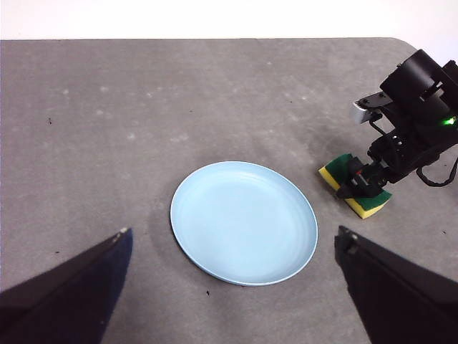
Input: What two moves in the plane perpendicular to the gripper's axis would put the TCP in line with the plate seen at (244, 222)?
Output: Right 1.4 centimetres, down 15.2 centimetres.
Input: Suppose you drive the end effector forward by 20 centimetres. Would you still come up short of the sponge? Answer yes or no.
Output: Yes.
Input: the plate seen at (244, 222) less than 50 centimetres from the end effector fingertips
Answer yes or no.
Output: Yes.
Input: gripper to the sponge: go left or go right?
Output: Right.
